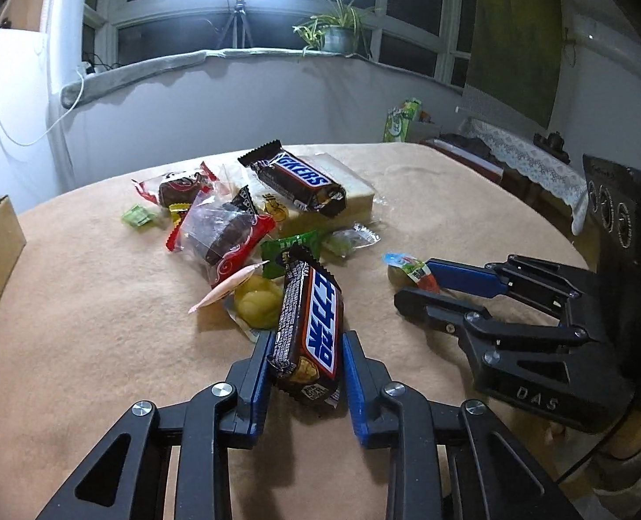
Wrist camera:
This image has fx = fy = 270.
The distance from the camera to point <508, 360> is 3.2 inches.
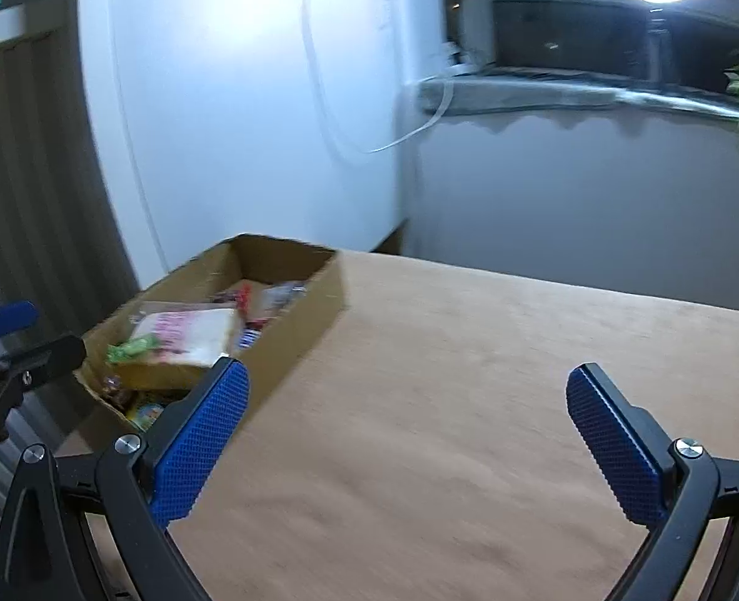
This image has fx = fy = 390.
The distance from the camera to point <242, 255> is 18.0 inches.
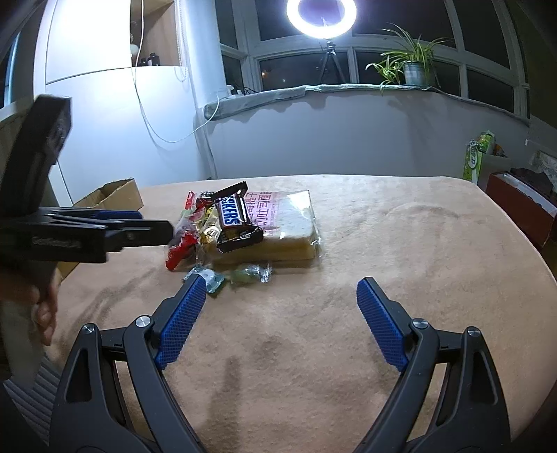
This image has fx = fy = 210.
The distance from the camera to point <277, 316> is 5.8 inches.
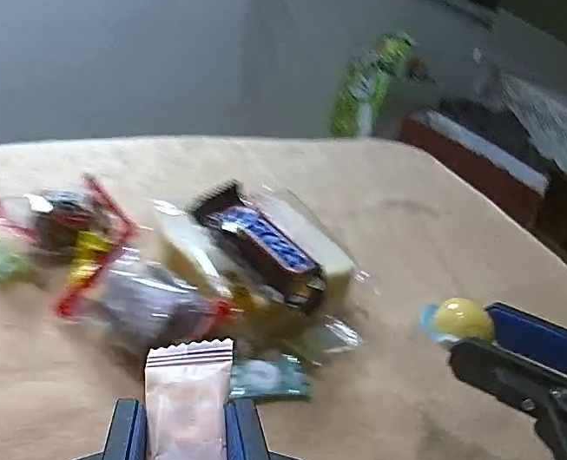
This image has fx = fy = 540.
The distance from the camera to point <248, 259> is 10.2 inches.
